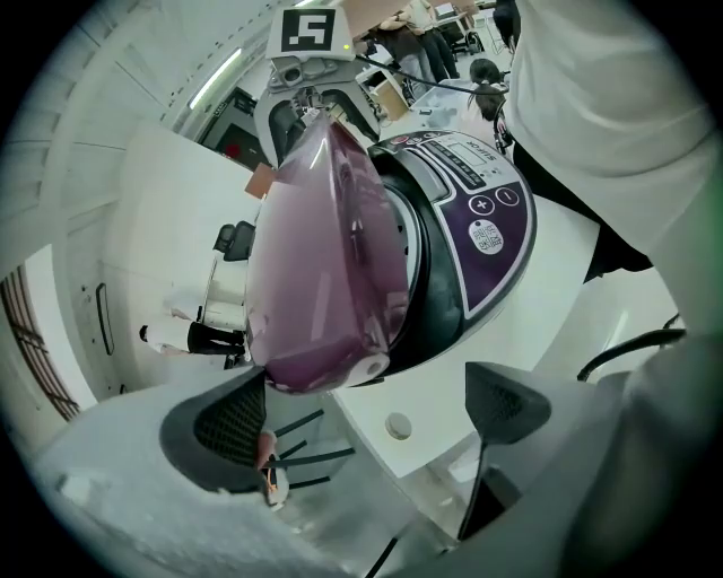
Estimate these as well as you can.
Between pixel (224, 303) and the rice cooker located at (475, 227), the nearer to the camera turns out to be the rice cooker located at (475, 227).
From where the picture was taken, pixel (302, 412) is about 1.14 m away.
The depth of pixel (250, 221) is 2.12 m.
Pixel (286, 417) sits 1.27 m from the camera.
